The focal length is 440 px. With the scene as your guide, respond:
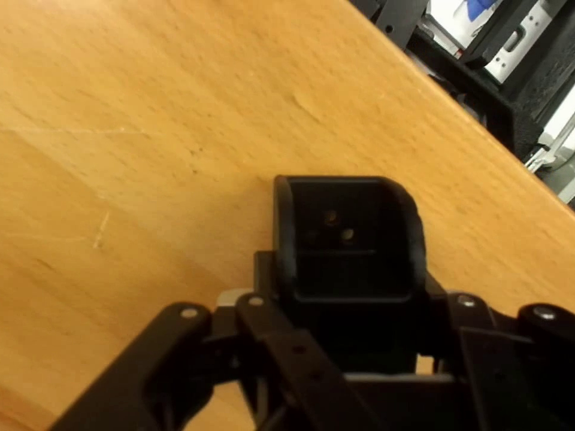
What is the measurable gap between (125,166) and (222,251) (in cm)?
5.2

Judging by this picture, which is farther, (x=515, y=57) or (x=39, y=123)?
(x=515, y=57)

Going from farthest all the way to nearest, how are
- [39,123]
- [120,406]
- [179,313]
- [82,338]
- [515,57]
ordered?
[515,57]
[82,338]
[39,123]
[179,313]
[120,406]

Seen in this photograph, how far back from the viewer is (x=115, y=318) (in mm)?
183

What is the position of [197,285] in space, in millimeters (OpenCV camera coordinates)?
(-38, 30, 183)

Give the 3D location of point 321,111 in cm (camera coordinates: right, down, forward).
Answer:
(1.3, -4.0, 17.1)

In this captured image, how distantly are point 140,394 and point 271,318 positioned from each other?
3.9cm

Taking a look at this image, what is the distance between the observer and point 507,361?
0.096 m

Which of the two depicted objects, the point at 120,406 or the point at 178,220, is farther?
the point at 178,220

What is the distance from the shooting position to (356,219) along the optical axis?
6.42 inches

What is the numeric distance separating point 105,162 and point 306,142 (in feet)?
0.260

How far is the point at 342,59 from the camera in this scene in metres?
0.168

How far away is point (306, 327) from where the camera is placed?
0.138 metres

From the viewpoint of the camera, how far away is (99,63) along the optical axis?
0.519 ft

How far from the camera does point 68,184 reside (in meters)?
0.167

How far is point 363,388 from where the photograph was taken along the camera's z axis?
94 millimetres

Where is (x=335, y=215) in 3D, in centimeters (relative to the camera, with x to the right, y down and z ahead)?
(1.7, 0.0, 16.2)

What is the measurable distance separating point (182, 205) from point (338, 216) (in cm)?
6.2

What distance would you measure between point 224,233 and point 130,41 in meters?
0.081

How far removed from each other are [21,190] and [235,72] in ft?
0.314

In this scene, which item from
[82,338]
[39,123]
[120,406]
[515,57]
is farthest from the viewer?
[515,57]

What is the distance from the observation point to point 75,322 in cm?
18.2
